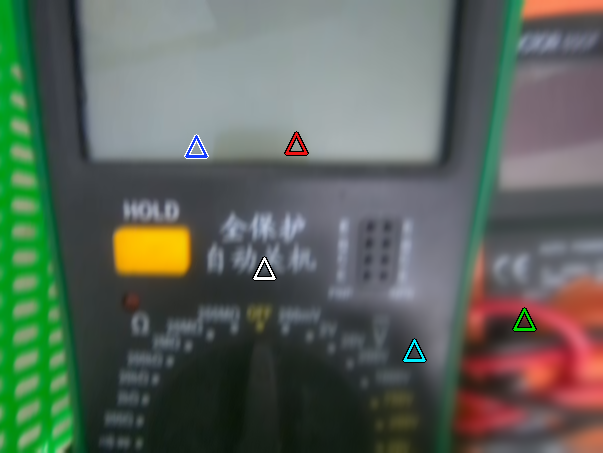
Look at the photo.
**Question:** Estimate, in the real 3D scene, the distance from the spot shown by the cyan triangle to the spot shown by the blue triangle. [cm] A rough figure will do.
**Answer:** 5

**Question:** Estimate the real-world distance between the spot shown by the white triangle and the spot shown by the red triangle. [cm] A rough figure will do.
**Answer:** 2

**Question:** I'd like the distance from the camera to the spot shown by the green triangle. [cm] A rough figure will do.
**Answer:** 9

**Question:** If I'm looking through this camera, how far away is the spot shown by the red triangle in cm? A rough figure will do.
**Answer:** 6

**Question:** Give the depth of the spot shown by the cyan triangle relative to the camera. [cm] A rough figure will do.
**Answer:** 6

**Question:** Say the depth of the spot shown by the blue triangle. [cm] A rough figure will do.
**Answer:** 6

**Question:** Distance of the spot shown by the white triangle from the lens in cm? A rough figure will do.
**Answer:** 6

